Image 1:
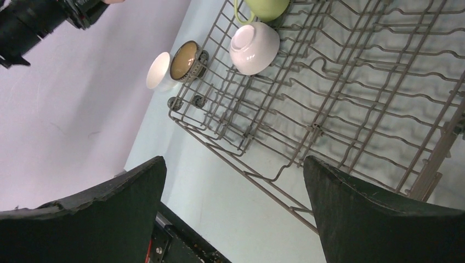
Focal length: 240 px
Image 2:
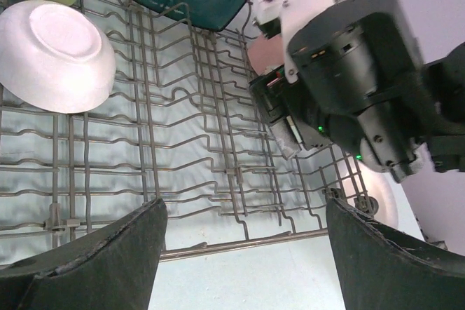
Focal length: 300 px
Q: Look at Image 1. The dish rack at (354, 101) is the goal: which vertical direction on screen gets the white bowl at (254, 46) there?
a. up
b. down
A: b.
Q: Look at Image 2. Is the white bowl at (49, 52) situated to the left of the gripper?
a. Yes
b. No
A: a.
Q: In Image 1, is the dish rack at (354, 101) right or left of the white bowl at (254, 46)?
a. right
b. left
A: a.
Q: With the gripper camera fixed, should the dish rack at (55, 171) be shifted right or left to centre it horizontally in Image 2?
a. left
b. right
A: b.
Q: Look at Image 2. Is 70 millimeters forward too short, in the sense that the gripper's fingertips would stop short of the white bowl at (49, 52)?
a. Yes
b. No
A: a.
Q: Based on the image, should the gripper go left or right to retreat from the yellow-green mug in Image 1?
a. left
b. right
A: a.
